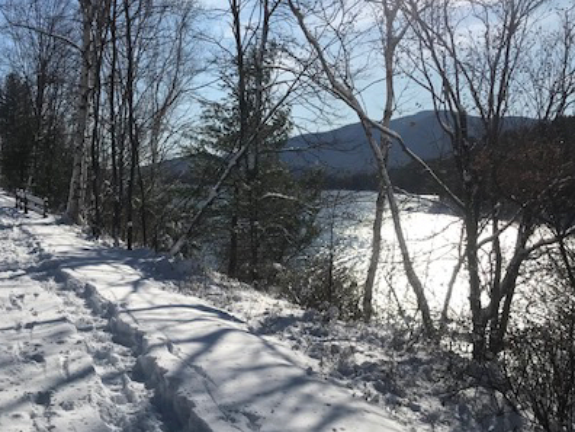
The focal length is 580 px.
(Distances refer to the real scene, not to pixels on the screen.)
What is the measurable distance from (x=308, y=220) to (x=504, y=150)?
1255 centimetres

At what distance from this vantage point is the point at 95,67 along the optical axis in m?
17.6

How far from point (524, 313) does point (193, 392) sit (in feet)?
16.5

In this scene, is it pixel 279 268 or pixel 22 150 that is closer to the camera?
pixel 279 268

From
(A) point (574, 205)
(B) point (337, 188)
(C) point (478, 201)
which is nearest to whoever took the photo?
(A) point (574, 205)

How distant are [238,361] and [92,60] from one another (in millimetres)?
14823

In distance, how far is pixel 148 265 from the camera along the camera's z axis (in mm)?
10693

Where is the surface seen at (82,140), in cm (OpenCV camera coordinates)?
(-637, -233, 1765)

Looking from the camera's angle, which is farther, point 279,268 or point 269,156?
point 269,156

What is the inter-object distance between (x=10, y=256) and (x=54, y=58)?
83.3 ft

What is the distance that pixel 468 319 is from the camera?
10203 millimetres

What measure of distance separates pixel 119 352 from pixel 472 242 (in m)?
6.34

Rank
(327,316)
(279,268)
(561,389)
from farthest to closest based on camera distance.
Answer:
1. (279,268)
2. (327,316)
3. (561,389)

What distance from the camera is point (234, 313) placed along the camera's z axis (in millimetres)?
7656

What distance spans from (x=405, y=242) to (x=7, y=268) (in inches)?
276

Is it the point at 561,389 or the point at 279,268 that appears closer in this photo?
the point at 561,389

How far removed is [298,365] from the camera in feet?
17.9

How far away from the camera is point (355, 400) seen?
15.4 ft

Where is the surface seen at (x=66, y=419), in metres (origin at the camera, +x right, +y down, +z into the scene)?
(-1.47, 1.35, 3.74)

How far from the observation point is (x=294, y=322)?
24.6 feet

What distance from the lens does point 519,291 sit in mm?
8739

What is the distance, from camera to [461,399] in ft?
17.7

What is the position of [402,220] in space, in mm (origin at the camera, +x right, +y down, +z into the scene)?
(2532, 104, 12812)
